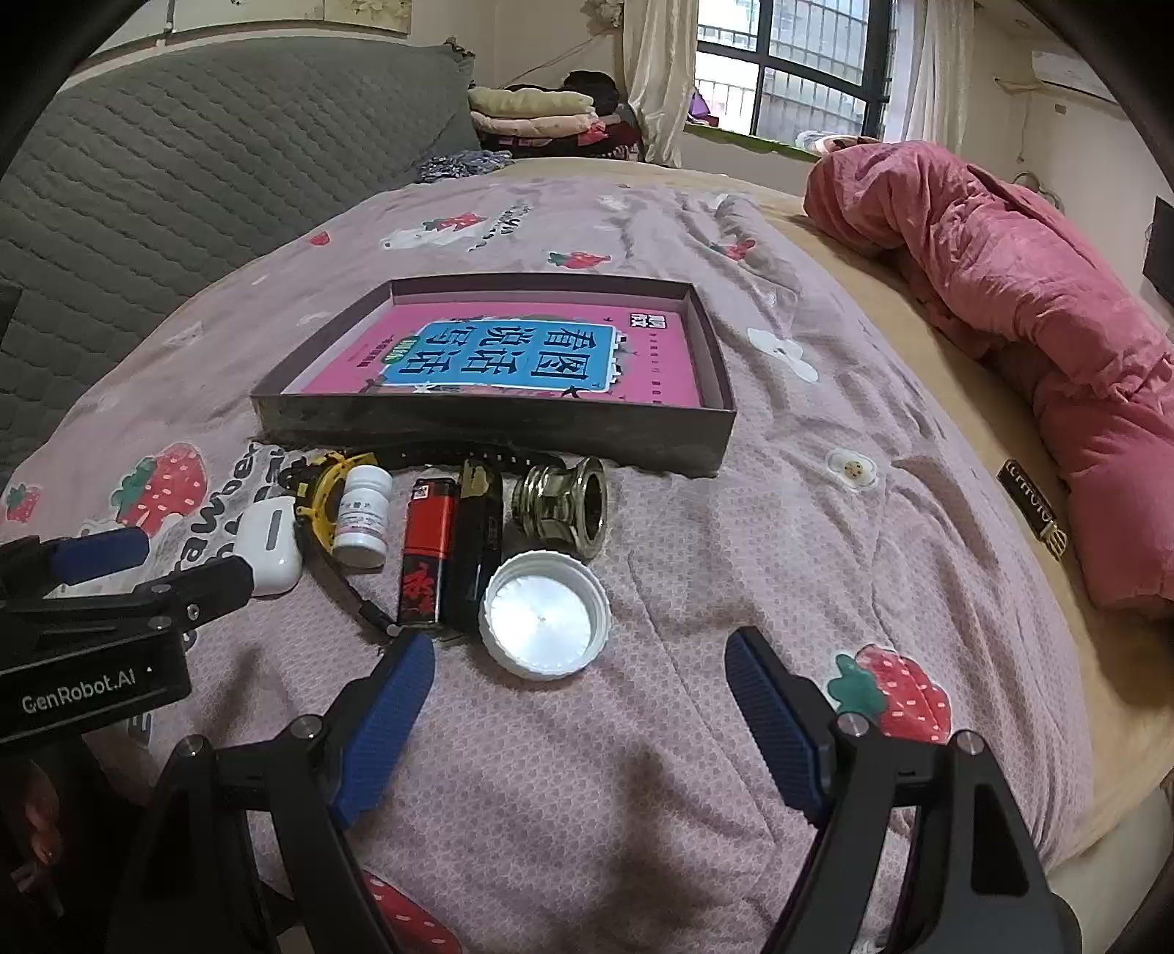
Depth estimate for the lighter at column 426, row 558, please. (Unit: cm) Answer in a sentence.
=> The distance from the camera to the lighter at column 426, row 558 is 19.3 centimetres.
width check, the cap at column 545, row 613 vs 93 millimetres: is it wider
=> No
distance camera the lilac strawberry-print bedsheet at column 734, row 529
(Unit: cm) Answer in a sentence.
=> The estimated depth of the lilac strawberry-print bedsheet at column 734, row 529 from the camera is 19.8 centimetres.
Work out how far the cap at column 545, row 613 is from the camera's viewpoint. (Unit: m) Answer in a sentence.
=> The cap at column 545, row 613 sits 0.174 metres from the camera.
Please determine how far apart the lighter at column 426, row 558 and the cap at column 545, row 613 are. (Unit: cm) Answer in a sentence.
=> In the real scene, the lighter at column 426, row 558 and the cap at column 545, row 613 are separated by 6.2 centimetres, point to point.
